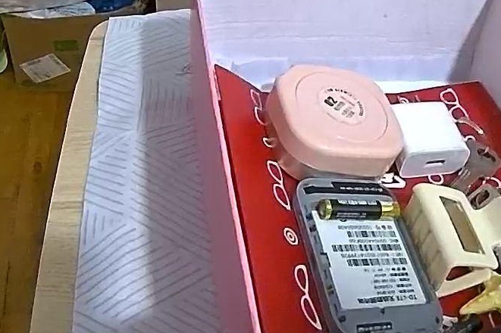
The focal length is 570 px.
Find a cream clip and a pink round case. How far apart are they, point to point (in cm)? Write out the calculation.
Cream clip: pixel (458, 234), depth ≈ 29.3 cm
Pink round case: pixel (334, 118), depth ≈ 31.8 cm
Gap across the image ≈ 9.1 cm
Depth gap = 31.8 - 29.3 = 2.5 cm
Distance = √(gap across the image² + depth gap²) = √(9.1² + 2.5²) = 9.4 cm
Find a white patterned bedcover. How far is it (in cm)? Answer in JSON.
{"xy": [143, 203], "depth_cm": 31.5}
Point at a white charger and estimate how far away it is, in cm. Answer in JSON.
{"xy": [431, 139], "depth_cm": 33.4}
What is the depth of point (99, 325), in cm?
26.9
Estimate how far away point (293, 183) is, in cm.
31.0
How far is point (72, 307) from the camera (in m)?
0.275
